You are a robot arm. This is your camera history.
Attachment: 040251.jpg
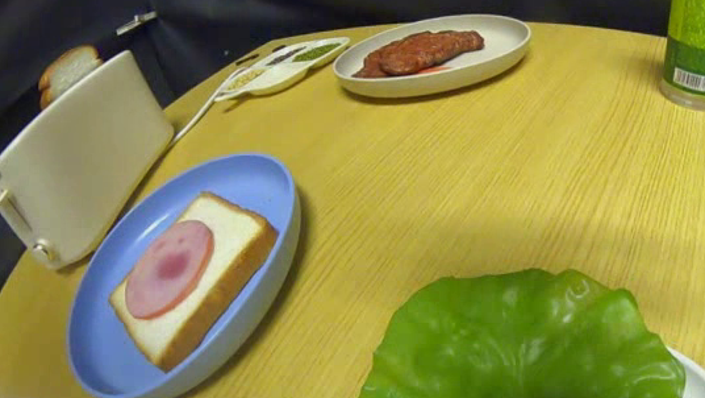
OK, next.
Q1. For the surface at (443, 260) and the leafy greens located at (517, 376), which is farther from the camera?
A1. Ranking the surface at (443, 260) and the leafy greens located at (517, 376) by depth, the farther comes out as the surface at (443, 260).

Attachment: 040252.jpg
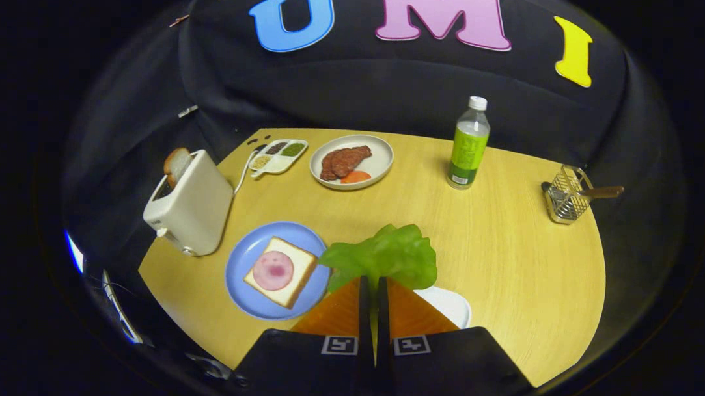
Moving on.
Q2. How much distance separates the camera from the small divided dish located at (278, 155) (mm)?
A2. The small divided dish located at (278, 155) appears at a camera distance of 577 millimeters.

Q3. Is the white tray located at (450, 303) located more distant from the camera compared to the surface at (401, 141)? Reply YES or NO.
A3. NO

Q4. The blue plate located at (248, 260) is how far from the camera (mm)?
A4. The blue plate located at (248, 260) appears at a camera distance of 344 millimeters.

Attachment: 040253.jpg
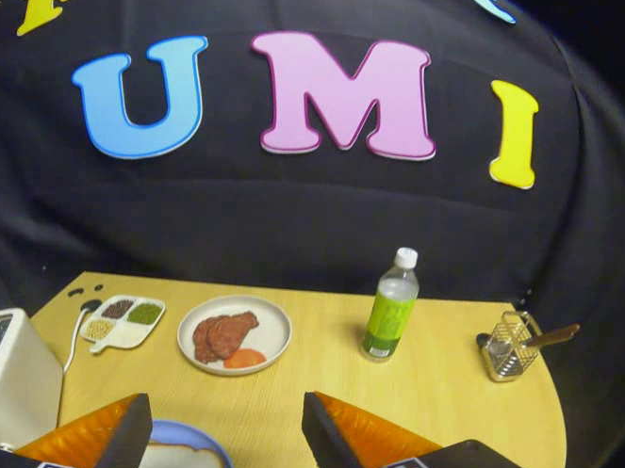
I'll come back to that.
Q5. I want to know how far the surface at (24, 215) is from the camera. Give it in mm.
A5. The surface at (24, 215) has a depth from the camera of 632 millimeters.

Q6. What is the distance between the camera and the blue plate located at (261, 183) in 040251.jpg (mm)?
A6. Seen from the camera, the blue plate located at (261, 183) in 040251.jpg lies at a depth of 313 millimeters.

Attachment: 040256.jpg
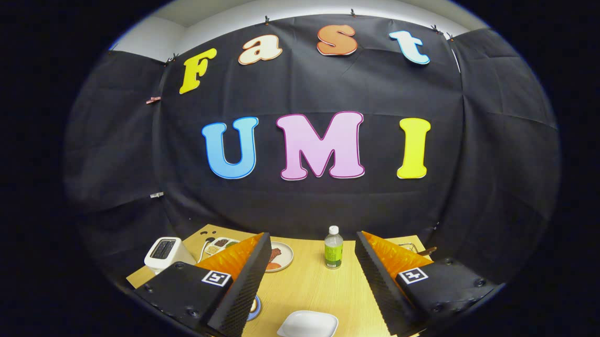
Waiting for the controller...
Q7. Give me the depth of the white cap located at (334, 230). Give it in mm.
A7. The white cap located at (334, 230) is at a depth of 483 millimeters.

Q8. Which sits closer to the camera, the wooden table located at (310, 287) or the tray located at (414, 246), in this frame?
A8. From the camera's viewpoint, the closer of the wooden table located at (310, 287) and the tray located at (414, 246) is the wooden table.

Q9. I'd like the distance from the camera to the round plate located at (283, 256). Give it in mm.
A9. Looking through the camera, the round plate located at (283, 256) is about 619 millimeters away.

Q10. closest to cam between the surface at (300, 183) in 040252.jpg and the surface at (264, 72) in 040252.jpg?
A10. Measured from the camera, the closer of the surface at (300, 183) in 040252.jpg and the surface at (264, 72) in 040252.jpg is the surface at (300, 183) in 040252.jpg.

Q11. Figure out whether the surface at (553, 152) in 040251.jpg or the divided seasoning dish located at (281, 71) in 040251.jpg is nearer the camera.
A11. Measured from the camera, the closer of the divided seasoning dish located at (281, 71) in 040251.jpg and the surface at (553, 152) in 040251.jpg is the surface at (553, 152) in 040251.jpg.

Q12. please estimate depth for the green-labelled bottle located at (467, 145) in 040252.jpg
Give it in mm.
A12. Looking through the camera, the green-labelled bottle located at (467, 145) in 040252.jpg is about 324 millimeters away.

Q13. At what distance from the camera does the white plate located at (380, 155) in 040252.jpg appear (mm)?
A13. Looking through the camera, the white plate located at (380, 155) in 040252.jpg is about 521 millimeters away.

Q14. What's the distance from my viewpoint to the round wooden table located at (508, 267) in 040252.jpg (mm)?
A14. The z-distance from the camera to the round wooden table located at (508, 267) in 040252.jpg is 269 millimeters.

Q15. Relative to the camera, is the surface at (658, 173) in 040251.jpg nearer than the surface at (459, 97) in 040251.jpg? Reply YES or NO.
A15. YES

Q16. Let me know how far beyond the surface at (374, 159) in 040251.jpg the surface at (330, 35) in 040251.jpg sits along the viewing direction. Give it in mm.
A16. Seen from the camera, the surface at (330, 35) in 040251.jpg lies further off than the surface at (374, 159) in 040251.jpg by about 387 millimeters.

